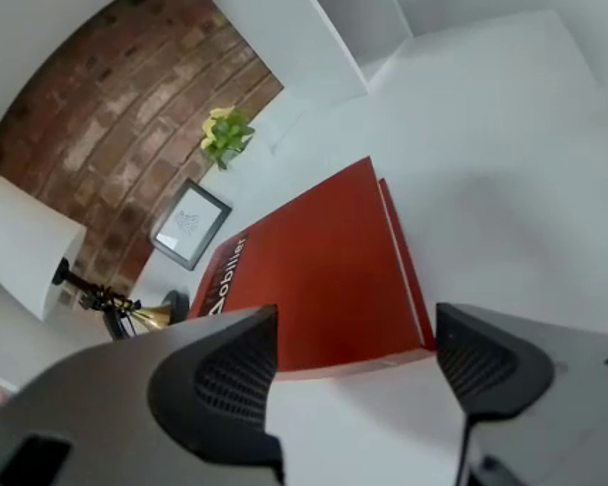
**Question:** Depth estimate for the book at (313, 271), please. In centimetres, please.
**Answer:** 12.9 centimetres

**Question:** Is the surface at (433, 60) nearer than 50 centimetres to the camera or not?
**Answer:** Yes

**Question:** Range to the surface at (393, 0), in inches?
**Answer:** 11.2 inches

